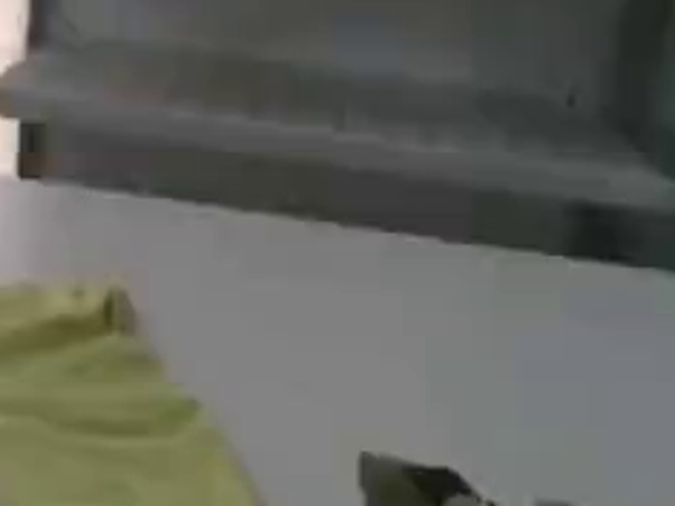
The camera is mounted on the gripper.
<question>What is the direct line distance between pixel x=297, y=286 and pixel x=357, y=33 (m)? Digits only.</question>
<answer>1.041</answer>
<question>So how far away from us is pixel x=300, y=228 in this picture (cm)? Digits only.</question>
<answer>67.8</answer>
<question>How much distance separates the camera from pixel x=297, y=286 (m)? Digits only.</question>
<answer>0.575</answer>
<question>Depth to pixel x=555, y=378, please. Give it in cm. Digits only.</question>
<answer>52.3</answer>
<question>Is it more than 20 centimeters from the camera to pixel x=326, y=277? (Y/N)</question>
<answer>Y</answer>
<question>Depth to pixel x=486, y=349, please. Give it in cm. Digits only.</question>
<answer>54.3</answer>
